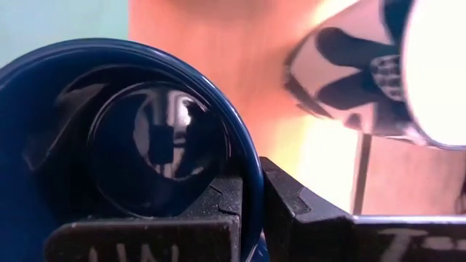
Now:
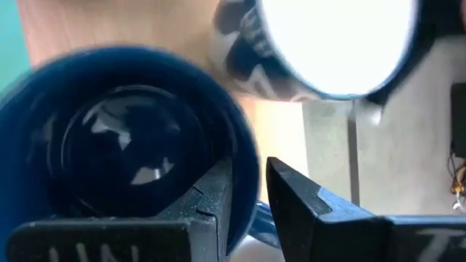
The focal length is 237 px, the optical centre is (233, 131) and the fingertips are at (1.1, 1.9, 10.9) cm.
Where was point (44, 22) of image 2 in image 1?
[150, 19]
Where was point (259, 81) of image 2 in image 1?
[362, 114]
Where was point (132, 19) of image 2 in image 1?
[224, 24]
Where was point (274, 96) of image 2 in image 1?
[369, 129]
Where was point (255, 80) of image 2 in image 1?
[356, 112]
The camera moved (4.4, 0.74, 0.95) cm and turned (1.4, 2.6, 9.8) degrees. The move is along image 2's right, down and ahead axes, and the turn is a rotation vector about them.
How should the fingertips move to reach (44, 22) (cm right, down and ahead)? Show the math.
In image 1: (150, 19)
Lens distortion: small
With the camera's turn undone = (150, 19) rotated by (-1.4, -2.6, -9.8) degrees = (121, 41)
Parallax in x = 121 - 44 = 77 px
Pixels from centre = 121 - 233 = -112 px
Depth = (focal length * move right - pixels from centre * move ahead) / parallax = (237 * 4.4 - (-112) * 0.95) / 77 = (1042.8 - (-106.4)) / 77 = 1149.2 / 77 = 14.9 cm
Right of the camera ~ -12.1 cm
Down from the camera ~ -7.0 cm
Offset = (right, down, depth) - fingertips = (-12.1, -7.0, 14.9) - (1.1, 1.9, 10.9) = (-13.2, -8.9, 4.0) cm
Would closing now pinch that exact spot? no
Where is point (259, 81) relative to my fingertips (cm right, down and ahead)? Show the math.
In image 1: (362, 114)
Lens distortion: small
With the camera's turn undone = (362, 114) rotated by (-1.4, -2.6, -9.8) degrees = (344, 100)
Parallax in x = 344 - 259 = 85 px
Pixels from centre = 344 - 233 = 111 px
Depth = (focal length * move right - pixels from centre * move ahead) / parallax = (237 * 4.4 - 111 * 0.95) / 85 = (1042.8 - 105.45) / 85 = 937.35 / 85 = 11.0 cm
Right of the camera = (x - centre x) * depth / focal length = (259 - 233) * 11.0 / 237 = 1.2 cm
Down from the camera = (y - centre y) * depth / focal length = (81 - 131) * 11.0 / 237 = -2.3 cm
Offset = (right, down, depth) - fingertips = (1.2, -2.3, 11.0) - (1.1, 1.9, 10.9) = (0.1, -4.2, 0.1) cm
Would closing now pinch that exact spot? no
